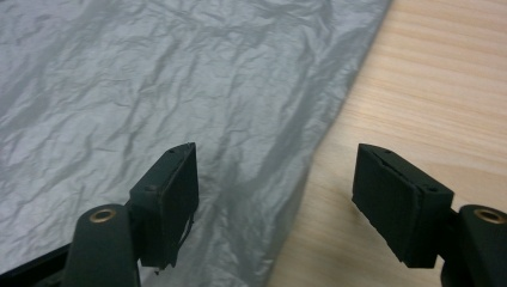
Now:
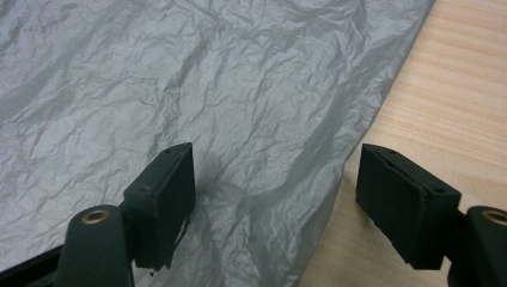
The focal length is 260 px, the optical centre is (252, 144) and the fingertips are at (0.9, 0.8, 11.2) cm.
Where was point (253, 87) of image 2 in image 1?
[227, 82]
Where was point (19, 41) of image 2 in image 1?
out of view
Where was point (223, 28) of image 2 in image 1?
[194, 27]
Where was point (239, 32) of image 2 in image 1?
[211, 30]
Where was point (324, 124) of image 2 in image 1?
[295, 117]
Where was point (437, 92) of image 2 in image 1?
[399, 84]
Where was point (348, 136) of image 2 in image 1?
[316, 128]
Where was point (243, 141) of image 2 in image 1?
[218, 136]
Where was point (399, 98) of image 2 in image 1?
[363, 91]
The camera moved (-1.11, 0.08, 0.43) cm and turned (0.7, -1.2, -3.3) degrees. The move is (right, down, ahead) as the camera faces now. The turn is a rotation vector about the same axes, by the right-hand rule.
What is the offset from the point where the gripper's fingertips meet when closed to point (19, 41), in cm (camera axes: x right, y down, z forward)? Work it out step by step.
Same point in image 1: out of view, so can't triangulate
Depth by eye ≈ 14.4 cm
Right of the camera = (x - centre x) × depth / focal length = (19 - 252) × 14.4 / 260 = -12.9 cm
Down from the camera = (y - centre y) × depth / focal length = (41 - 144) × 14.4 / 260 = -5.7 cm
From the fingertips = (right, down, depth) - fingertips = (-12.9, -5.7, 14.4) - (0.9, 0.8, 11.2) = (-13.8, -6.5, 3.2) cm
Would closing now pinch that exact spot? no
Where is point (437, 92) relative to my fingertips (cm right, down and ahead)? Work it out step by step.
Same point in image 1: (399, 84)
Lens distortion: small
Without the rotation = (399, 84) rotated by (-0.7, 1.2, 3.3) degrees = (409, 95)
Shift in x = 409 - 437 = -28 px
Pixels from centre = 409 - 252 = 157 px
Depth = (focal length × move right - pixels from centre × move ahead) / shift = (260 × (-1.11) - 157 × 0.43) / (-28) = (-288.6 - 67.51) / (-28) = -356.11 / (-28) = 12.7 cm
Right of the camera = (x - centre x) × depth / focal length = (437 - 252) × 12.7 / 260 = 9.0 cm
Down from the camera = (y - centre y) × depth / focal length = (92 - 144) × 12.7 / 260 = -2.5 cm
From the fingertips = (right, down, depth) - fingertips = (9.0, -2.5, 12.7) - (0.9, 0.8, 11.2) = (8.1, -3.3, 1.5) cm
Would closing now pinch that exact spot? no
